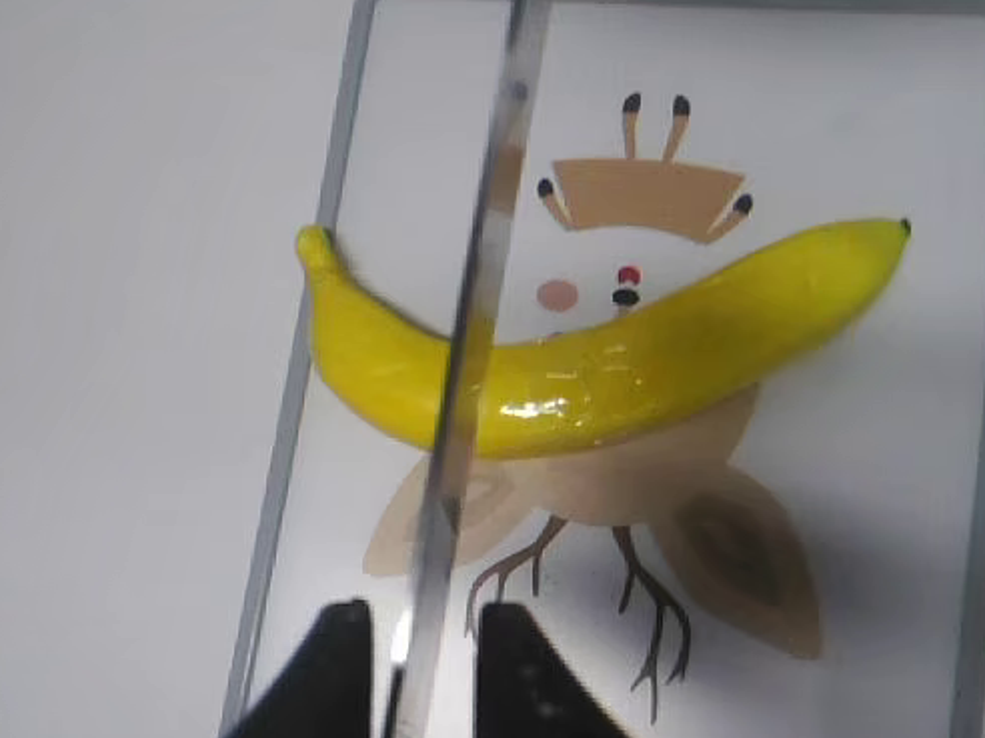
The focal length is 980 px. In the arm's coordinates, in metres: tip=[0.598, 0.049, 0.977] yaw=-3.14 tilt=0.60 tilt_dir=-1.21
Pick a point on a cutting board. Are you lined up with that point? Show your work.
Cutting board: at (983, 569)
Going straight down, the gripper lands at: (561, 640)
Gap right in the picture ≈ 0.119 m
Gap up in the picture ≈ 0.023 m
Picture right, in the arm's axes = (cos(yaw), sin(yaw)) = (cos(-3.14), sin(-3.14)) = (-1.000, -0.002)
Picture up, in the arm's axes = (-sin(yaw), cos(yaw)) = (0.002, -1.000)
Move = gap right * picture right + gap up * picture up = 0.119 * (-1.000, -0.002) + 0.023 * (0.002, -1.000) = (-0.119, -0.023) m
Goal = tip + move = (0.598, 0.049) + (-0.119, -0.023) = (0.479, 0.026) m
Length of the move = sqrt((-0.119)^2 + (-0.023)^2) = 0.121 m
Lined up (within 0.02 m)? 0.121 >= 0.02, so no
